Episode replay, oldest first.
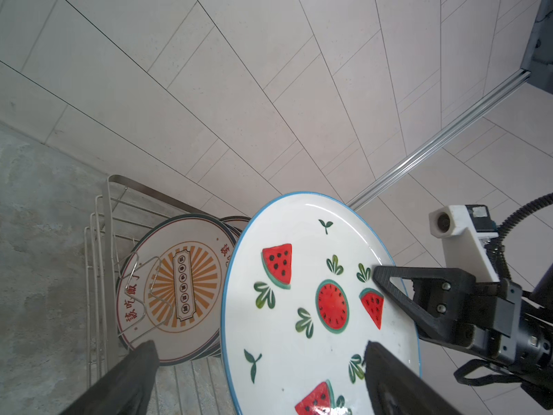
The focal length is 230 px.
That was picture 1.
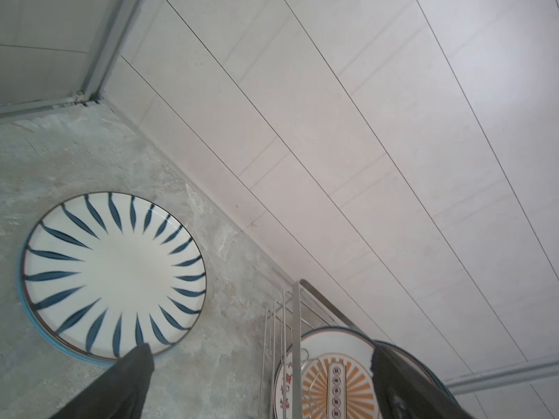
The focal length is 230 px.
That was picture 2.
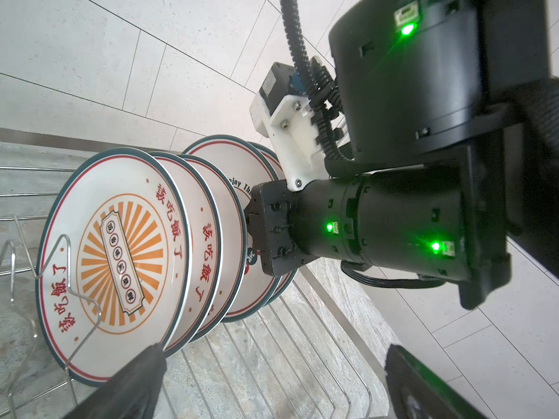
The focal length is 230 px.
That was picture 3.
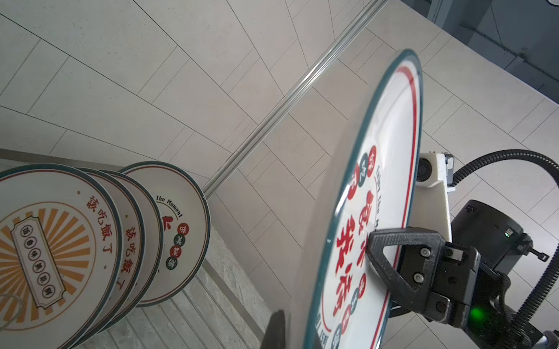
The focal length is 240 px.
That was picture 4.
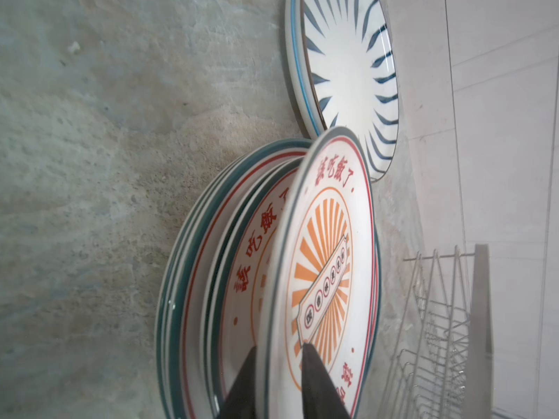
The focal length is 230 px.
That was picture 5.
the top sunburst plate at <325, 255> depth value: 14 centimeters
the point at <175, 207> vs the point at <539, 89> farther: the point at <539, 89>
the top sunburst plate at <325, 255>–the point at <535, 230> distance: 54 centimeters
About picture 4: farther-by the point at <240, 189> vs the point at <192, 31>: 37 centimeters
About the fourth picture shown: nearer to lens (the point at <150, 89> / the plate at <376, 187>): the plate at <376, 187>
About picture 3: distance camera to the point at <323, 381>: 35 centimeters
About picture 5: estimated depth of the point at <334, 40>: 22 centimeters
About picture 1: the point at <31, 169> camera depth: 32 centimeters
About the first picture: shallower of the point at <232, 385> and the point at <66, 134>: the point at <232, 385>
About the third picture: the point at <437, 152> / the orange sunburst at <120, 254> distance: 23 centimeters
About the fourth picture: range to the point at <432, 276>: 20 centimeters
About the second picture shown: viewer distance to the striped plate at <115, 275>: 26 centimeters
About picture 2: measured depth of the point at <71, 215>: 25 centimeters
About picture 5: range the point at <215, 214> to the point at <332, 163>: 7 centimeters
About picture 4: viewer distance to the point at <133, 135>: 58 centimeters
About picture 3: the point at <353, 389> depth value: 37 centimeters
